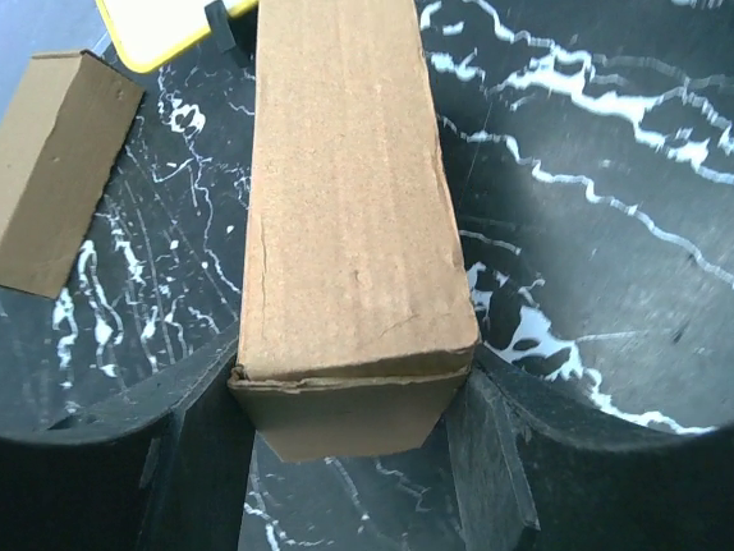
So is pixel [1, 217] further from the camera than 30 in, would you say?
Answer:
No
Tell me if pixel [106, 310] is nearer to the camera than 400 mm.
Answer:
Yes
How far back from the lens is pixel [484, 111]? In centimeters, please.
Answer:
Pixel [484, 111] sits about 23.4 cm away.
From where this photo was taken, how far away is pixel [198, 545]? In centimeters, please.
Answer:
The camera is 8.7 cm from pixel [198, 545].
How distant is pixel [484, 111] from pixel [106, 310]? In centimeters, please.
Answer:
I'd say 27.4 cm.
